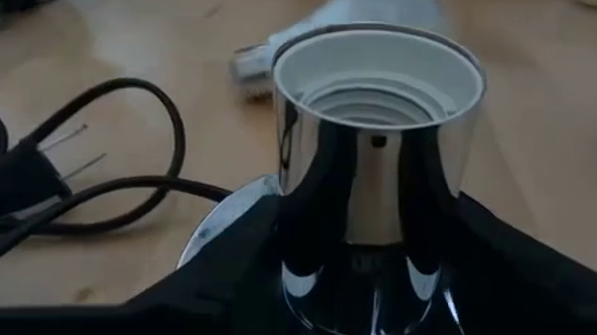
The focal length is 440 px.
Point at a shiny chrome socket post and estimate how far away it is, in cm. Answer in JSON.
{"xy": [380, 85], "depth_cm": 9.0}
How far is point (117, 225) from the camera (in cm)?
14.7
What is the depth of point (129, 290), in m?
0.129
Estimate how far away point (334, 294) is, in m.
0.088
